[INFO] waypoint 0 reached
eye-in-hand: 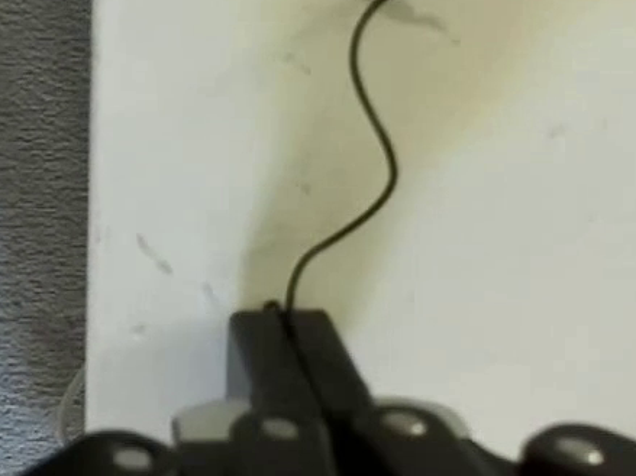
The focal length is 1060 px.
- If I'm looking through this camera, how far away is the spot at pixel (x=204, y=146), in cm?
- 16.2 centimeters.
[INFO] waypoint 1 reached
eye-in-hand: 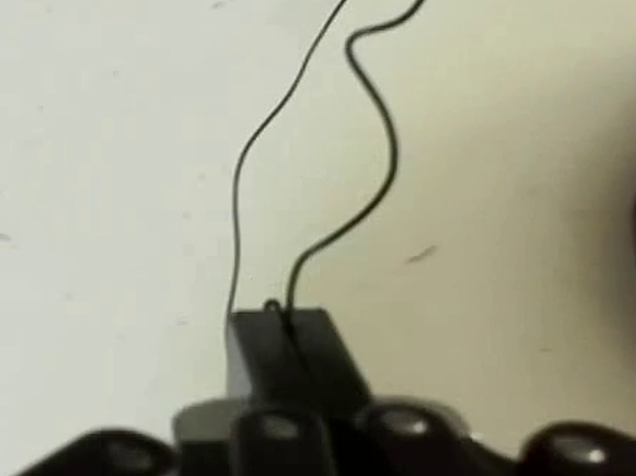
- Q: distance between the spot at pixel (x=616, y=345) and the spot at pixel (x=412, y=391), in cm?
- 6.3 centimeters.
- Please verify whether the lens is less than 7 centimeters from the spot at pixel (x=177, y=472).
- No.
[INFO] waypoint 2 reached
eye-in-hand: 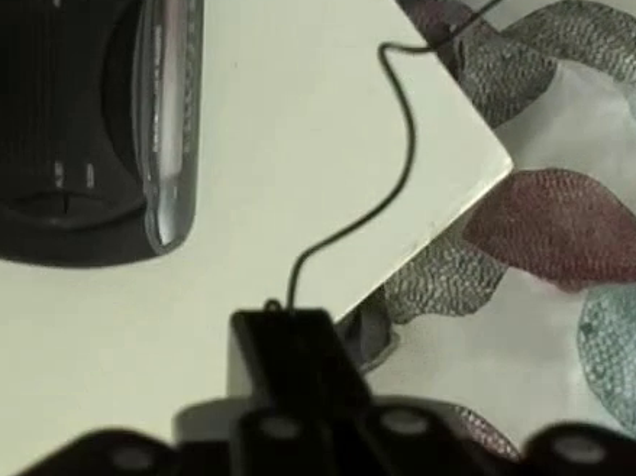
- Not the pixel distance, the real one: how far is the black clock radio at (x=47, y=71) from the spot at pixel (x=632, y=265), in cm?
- 41.8 centimeters.
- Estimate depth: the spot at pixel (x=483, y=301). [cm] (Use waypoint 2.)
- 59.1 centimeters.
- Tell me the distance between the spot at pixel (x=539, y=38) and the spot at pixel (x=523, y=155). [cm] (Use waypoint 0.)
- 1.8 centimeters.
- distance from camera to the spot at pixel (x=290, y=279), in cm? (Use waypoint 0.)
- 17.0 centimeters.
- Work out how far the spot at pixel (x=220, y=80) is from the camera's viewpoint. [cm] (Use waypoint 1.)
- 30.9 centimeters.
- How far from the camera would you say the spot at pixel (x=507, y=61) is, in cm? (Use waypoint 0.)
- 16.7 centimeters.
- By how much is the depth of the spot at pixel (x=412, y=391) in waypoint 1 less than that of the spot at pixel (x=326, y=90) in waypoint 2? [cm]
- 7.8 centimeters.
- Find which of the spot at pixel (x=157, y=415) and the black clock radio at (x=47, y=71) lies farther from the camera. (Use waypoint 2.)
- The spot at pixel (x=157, y=415).
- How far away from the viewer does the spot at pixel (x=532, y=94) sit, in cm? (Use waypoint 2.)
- 73.5 centimeters.
